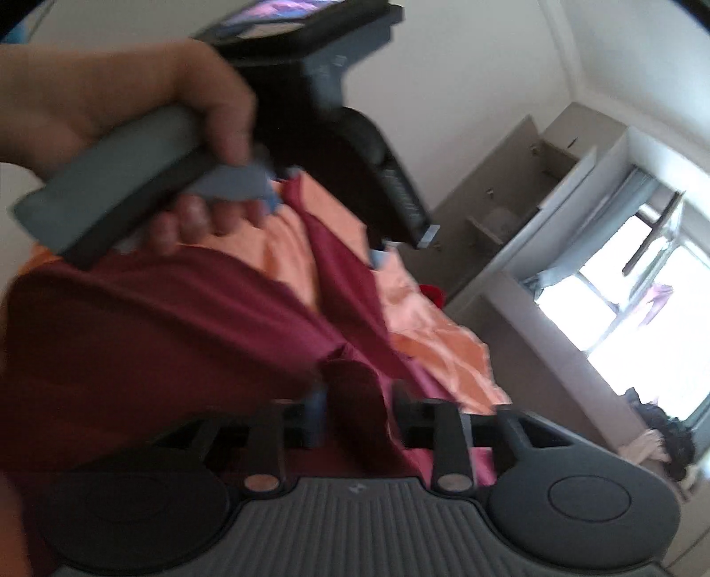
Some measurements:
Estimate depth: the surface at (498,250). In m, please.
1.7m
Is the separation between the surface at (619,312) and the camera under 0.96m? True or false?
false
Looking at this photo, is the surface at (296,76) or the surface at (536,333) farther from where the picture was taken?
the surface at (536,333)
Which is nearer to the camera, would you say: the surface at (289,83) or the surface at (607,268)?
the surface at (289,83)
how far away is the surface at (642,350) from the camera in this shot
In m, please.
1.8m
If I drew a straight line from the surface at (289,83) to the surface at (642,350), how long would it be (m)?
2.7m
